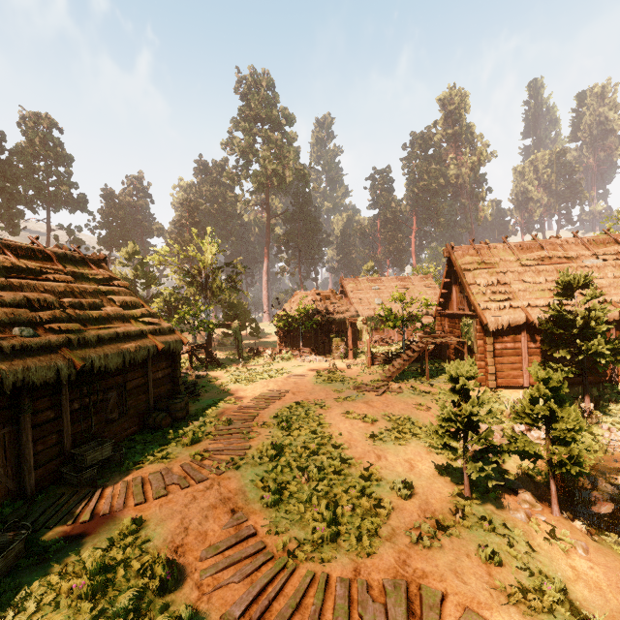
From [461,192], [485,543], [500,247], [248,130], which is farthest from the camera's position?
[461,192]

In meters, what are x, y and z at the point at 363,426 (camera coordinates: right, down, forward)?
(2.16, 4.68, 12.44)

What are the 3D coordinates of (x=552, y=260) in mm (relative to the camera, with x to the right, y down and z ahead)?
(13956, -2869, 17828)

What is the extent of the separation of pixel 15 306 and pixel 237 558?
383 inches

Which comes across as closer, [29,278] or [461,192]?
[29,278]

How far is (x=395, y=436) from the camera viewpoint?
11570 mm

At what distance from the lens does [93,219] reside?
55.8m

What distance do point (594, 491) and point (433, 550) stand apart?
661cm

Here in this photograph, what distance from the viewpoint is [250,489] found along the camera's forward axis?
8477 millimetres

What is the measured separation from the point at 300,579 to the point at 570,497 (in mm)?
8710

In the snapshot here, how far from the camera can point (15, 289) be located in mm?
9953

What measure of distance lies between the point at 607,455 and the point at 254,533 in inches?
505

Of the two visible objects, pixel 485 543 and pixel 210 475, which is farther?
pixel 210 475

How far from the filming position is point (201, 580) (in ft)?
19.4

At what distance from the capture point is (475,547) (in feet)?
21.9

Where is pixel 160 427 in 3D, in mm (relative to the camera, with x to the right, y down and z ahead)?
(-6062, 4767, 12555)

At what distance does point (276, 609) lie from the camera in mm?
5418

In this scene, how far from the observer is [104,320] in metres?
12.1

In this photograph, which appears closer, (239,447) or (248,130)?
(239,447)

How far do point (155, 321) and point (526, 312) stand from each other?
17924 mm

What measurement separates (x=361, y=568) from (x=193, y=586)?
10.6ft

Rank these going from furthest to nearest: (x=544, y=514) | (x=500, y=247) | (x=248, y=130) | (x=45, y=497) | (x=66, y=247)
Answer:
1. (x=248, y=130)
2. (x=500, y=247)
3. (x=66, y=247)
4. (x=45, y=497)
5. (x=544, y=514)

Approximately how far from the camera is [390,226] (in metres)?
72.5
